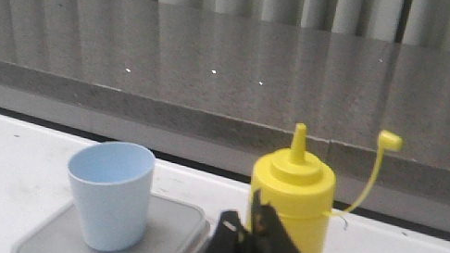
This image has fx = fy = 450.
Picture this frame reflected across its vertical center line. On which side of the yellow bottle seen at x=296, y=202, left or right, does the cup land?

right

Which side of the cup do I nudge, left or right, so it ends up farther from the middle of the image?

right

